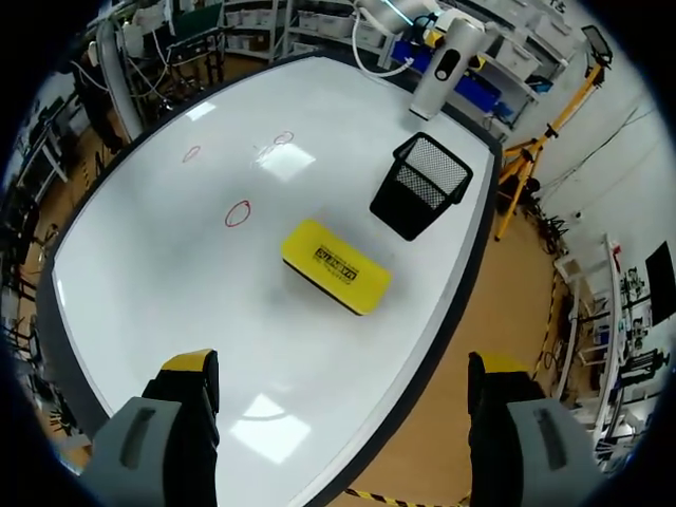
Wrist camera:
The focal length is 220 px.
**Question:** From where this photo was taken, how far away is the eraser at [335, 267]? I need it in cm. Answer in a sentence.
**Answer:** Seen from the camera, the eraser at [335, 267] lies at a depth of 22 centimetres.

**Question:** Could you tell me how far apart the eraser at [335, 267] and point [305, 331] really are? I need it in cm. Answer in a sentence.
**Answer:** The actual distance between the eraser at [335, 267] and point [305, 331] is close to 7 centimetres.

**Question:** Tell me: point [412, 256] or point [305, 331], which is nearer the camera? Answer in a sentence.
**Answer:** Of point [412, 256] and point [305, 331], the one in front from the camera's view is point [305, 331].

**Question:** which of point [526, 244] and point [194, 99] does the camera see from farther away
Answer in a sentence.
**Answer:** In this photo, of point [526, 244] and point [194, 99], the more distant one is point [526, 244].

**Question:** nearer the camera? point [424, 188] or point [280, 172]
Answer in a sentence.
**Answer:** In this photo, of point [424, 188] and point [280, 172], the one closer to the camera is point [424, 188].

